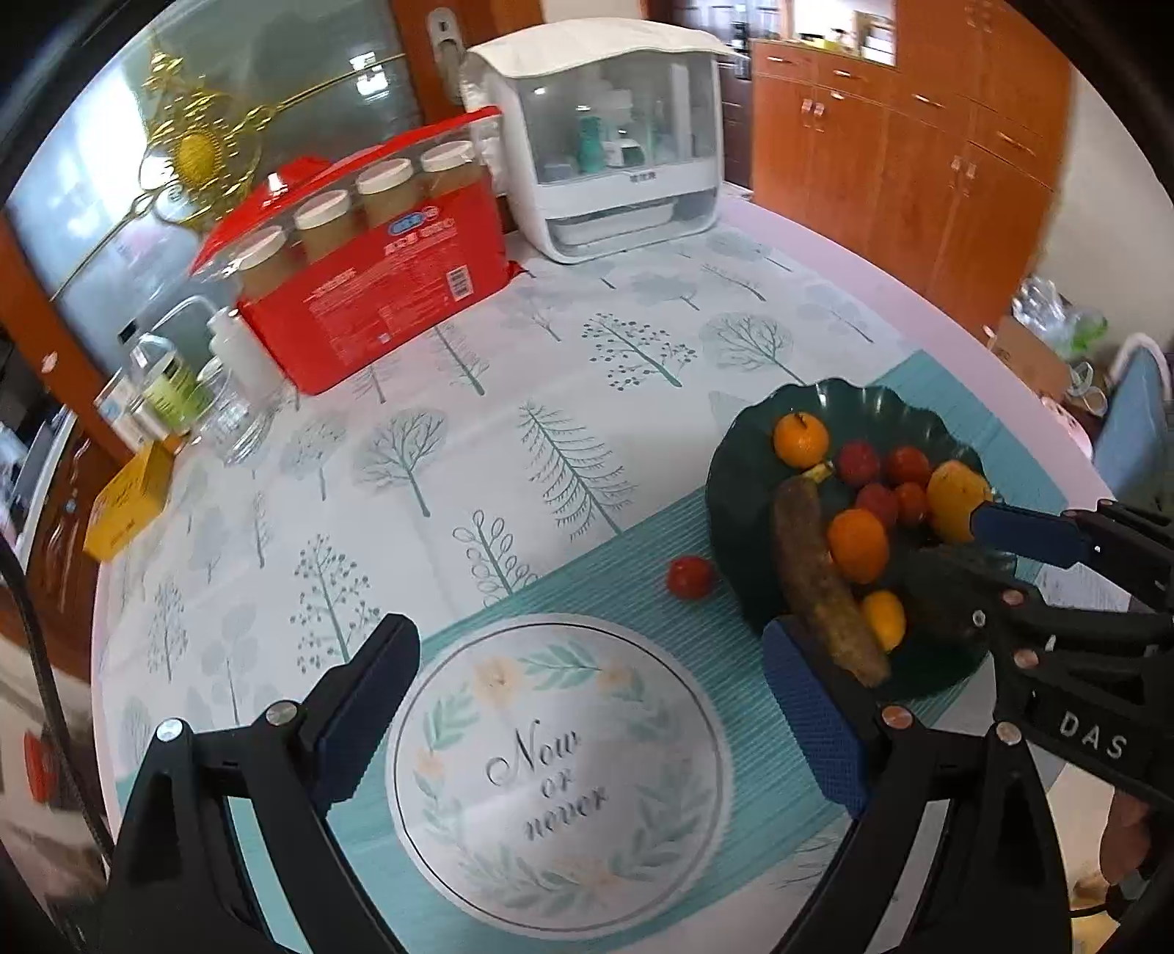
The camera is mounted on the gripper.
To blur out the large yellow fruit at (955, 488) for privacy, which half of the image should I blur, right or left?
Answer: Right.
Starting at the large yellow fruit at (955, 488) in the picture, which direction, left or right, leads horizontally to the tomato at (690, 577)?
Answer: Left.
